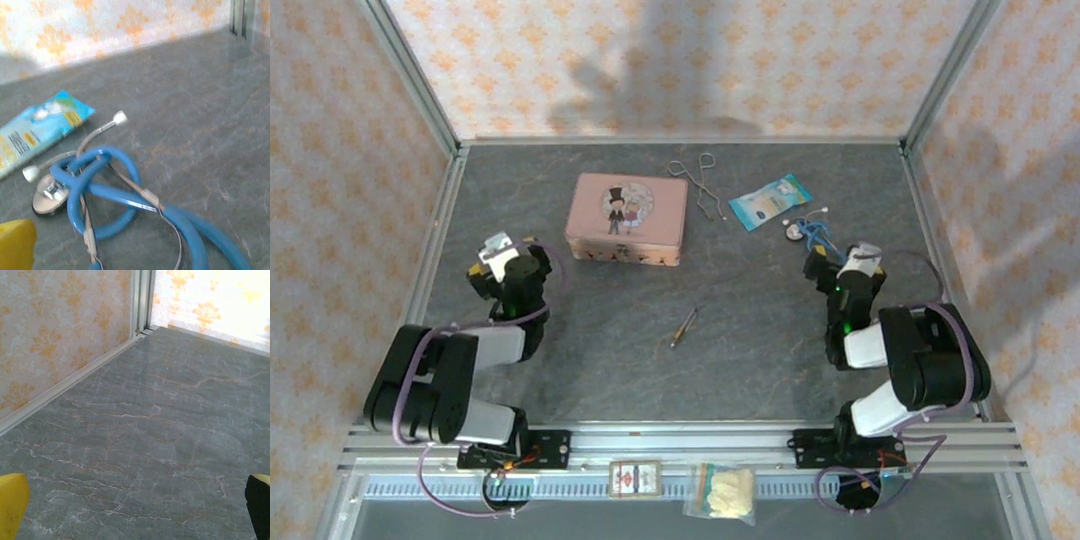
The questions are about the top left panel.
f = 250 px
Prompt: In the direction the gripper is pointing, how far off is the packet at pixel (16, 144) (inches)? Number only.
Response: 6.1

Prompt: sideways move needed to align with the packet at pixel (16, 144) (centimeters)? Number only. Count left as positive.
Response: +14.9

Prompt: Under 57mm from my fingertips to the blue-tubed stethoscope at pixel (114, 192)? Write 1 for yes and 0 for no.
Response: 0

